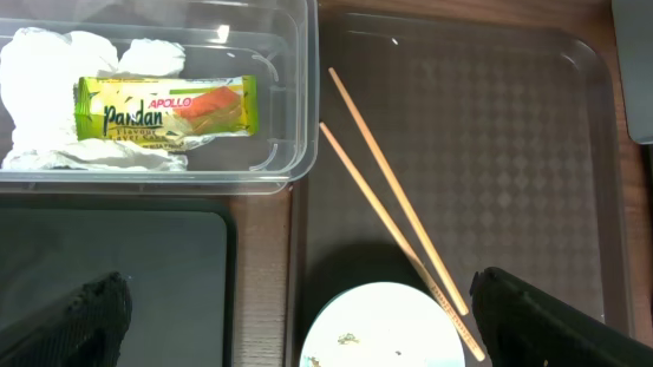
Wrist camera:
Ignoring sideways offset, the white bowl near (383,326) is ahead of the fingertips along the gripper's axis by 14.1 cm.
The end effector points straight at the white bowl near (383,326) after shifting 6.8 cm right and 18.2 cm down.
